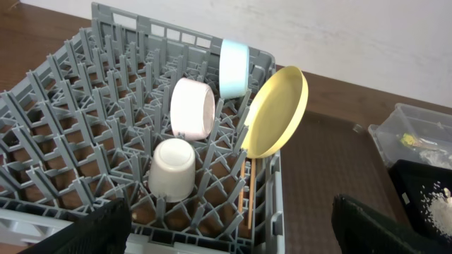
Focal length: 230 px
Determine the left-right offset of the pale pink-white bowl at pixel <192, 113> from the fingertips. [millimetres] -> 57 millimetres to the left.
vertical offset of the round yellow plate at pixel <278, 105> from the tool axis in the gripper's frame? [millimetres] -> 85 millimetres down.
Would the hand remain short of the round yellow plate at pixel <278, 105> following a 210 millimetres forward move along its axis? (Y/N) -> Y.
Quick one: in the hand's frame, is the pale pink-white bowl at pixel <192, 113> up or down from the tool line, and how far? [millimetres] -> 72 millimetres down.
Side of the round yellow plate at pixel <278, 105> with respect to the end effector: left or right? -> Right.
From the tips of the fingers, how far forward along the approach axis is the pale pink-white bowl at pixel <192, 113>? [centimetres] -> 27.5 centimetres.
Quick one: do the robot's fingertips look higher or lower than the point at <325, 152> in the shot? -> Lower.
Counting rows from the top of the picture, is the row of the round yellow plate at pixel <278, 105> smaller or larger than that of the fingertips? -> Smaller.
